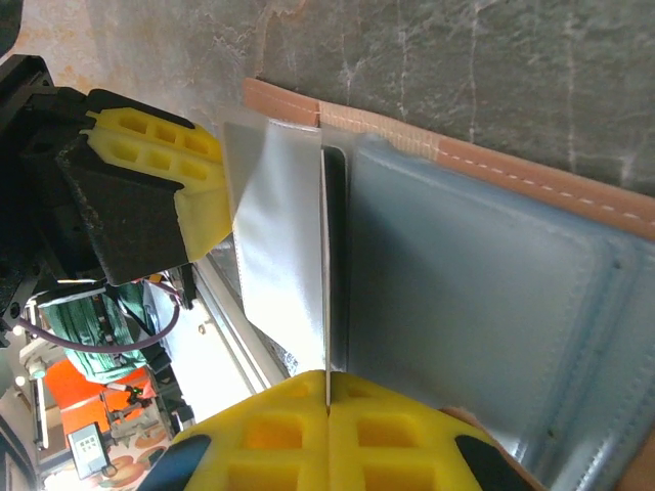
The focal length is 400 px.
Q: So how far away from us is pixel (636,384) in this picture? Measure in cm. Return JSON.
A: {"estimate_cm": 6.3}
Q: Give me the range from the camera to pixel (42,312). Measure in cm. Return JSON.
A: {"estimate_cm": 77.2}
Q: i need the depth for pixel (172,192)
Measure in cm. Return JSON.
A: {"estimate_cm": 13.5}
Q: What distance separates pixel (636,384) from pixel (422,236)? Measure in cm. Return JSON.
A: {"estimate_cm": 4.5}
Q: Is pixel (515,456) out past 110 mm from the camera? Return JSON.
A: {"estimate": false}
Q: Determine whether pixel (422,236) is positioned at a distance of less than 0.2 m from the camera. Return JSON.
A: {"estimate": true}
